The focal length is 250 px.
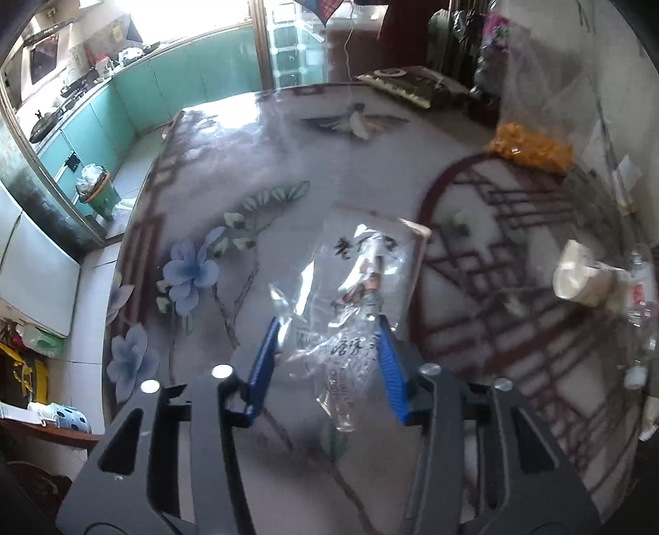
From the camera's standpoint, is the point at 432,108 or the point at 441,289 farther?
the point at 432,108

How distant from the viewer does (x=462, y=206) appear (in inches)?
7.89

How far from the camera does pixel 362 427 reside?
0.119 m

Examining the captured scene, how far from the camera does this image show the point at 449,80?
29.7cm

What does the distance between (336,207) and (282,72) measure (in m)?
0.809

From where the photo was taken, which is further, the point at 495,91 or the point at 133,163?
the point at 133,163

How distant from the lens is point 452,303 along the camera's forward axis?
0.156 metres

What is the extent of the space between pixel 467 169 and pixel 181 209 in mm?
288

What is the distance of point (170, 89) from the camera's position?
1.553m

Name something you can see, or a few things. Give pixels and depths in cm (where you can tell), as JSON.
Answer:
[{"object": "green bin", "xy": [97, 194]}, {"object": "crumpled clear plastic wrapper", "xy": [363, 264]}, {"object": "flower-patterned table", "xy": [231, 173], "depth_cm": 22.5}]

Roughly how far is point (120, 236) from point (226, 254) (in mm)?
1512

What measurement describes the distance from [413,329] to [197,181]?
0.234m

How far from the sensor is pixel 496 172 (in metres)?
0.228

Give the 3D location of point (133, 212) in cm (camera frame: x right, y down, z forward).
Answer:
(-20.7, -4.9, 20.8)

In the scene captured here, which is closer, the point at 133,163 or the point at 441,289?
the point at 441,289

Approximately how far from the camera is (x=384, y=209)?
19.8 cm

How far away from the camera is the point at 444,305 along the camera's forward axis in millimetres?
156

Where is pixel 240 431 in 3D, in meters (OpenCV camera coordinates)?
(-0.051, 0.103, 0.117)
